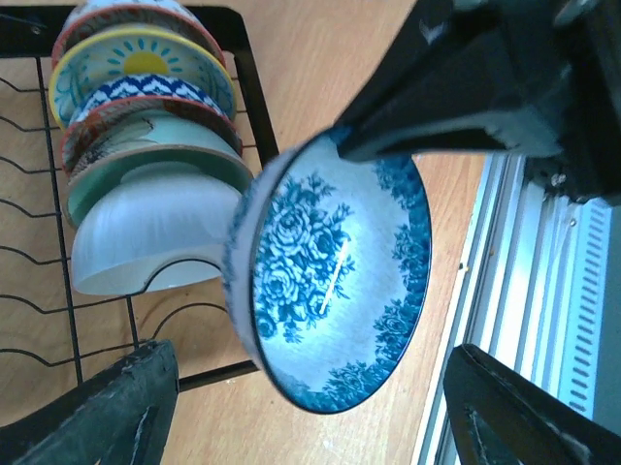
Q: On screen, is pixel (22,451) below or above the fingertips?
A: below
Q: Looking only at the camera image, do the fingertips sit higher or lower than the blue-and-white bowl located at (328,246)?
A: lower
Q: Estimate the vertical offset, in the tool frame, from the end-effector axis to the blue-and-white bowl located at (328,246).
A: 2.5 cm down
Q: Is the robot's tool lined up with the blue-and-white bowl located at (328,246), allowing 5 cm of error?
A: yes
